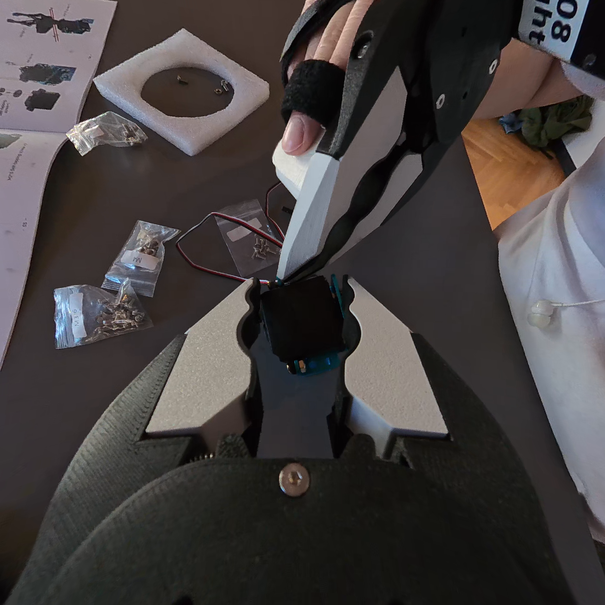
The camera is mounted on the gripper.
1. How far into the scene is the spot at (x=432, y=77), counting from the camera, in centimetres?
about 11 cm
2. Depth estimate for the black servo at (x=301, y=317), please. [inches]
about 5 in
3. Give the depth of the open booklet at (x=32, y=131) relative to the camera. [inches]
about 9 in
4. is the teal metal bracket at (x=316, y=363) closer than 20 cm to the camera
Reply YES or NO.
YES
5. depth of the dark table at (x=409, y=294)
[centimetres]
about 22 cm
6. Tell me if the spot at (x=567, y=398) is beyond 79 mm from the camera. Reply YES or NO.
YES
